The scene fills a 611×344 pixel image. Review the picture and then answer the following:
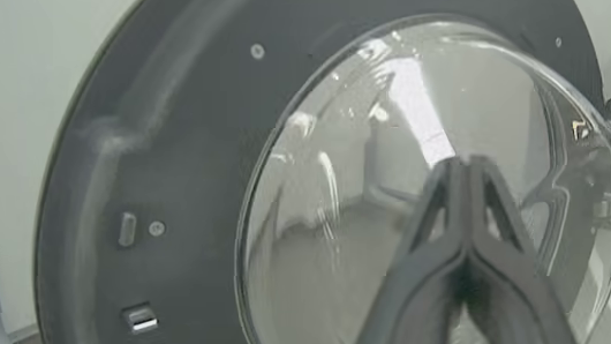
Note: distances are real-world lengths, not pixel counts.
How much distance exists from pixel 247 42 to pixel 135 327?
0.142 metres

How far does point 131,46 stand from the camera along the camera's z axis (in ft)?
0.887

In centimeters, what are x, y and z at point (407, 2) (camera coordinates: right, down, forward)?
(5.6, -9.6, 31.2)

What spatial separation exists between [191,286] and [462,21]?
8.24 inches

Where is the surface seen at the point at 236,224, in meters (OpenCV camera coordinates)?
(-0.032, 0.025, 0.307)

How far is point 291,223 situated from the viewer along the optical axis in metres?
0.311

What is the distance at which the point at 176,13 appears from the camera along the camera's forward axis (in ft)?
0.890

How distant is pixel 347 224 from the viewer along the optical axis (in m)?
0.306

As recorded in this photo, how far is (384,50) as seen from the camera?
30.6 centimetres

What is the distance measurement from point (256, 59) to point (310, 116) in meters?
0.040

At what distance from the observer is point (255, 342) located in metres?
0.328

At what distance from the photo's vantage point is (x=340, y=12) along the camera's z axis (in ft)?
0.969

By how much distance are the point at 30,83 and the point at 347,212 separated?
2.562 feet

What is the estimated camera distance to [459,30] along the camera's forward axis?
32.6 centimetres

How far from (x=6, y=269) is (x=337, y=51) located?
0.877 meters

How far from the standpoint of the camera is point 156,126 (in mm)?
277

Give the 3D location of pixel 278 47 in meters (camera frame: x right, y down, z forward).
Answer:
(-0.014, -0.061, 0.287)

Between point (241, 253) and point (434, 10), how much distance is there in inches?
6.71
